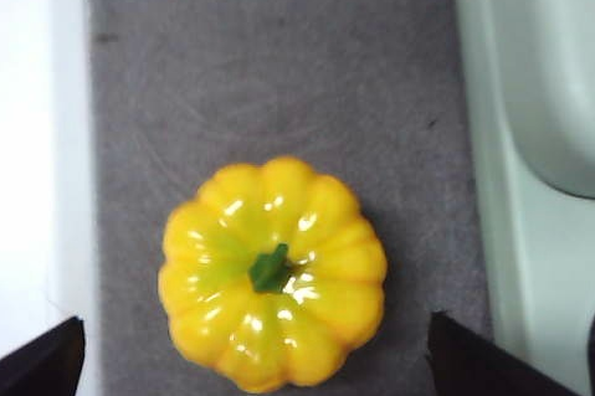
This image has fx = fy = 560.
1. I'm about to grab the pumpkin. How wide is it, in cm? No need to be exact. Answer in JSON.
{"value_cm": 7}
2. Work out how far the pumpkin is from the camera's viewpoint. [cm] No need to be exact. Answer in JSON.
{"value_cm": 17}
3. How far from the camera would you say the grey desk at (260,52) is, in cm? No need to be exact. Answer in JSON.
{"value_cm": 24}
